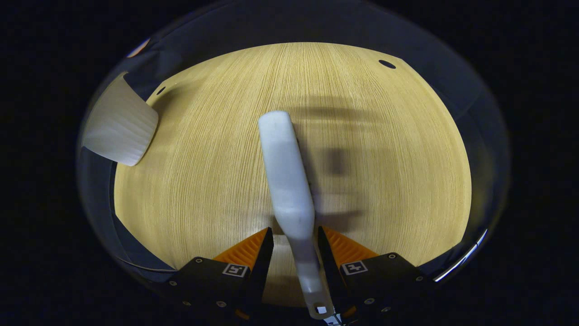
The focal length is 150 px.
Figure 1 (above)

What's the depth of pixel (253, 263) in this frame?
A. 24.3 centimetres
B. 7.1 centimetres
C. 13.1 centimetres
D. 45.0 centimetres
B. 7.1 centimetres

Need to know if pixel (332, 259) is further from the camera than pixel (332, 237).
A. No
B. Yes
A. No

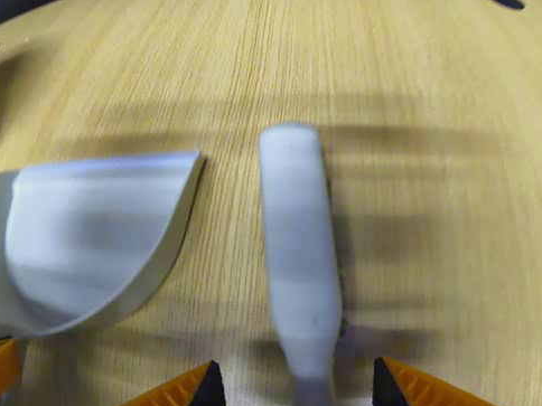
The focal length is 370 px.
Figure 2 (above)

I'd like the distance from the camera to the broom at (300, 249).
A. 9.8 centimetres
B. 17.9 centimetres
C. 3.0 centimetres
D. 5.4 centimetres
B. 17.9 centimetres

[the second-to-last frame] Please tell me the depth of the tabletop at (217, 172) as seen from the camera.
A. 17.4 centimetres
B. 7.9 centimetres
A. 17.4 centimetres

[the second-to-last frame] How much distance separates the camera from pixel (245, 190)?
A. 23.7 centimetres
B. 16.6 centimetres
B. 16.6 centimetres

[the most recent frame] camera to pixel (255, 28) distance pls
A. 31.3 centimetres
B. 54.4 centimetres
A. 31.3 centimetres

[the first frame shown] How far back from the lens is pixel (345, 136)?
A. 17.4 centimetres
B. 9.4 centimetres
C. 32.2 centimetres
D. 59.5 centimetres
A. 17.4 centimetres

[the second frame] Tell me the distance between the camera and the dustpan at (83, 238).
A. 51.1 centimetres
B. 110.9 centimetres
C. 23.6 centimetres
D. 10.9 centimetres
C. 23.6 centimetres

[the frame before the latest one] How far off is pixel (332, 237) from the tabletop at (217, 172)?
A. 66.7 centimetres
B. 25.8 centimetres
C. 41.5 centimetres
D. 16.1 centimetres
D. 16.1 centimetres

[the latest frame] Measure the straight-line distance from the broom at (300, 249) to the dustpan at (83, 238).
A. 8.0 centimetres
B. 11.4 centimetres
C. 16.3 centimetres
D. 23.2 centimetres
C. 16.3 centimetres

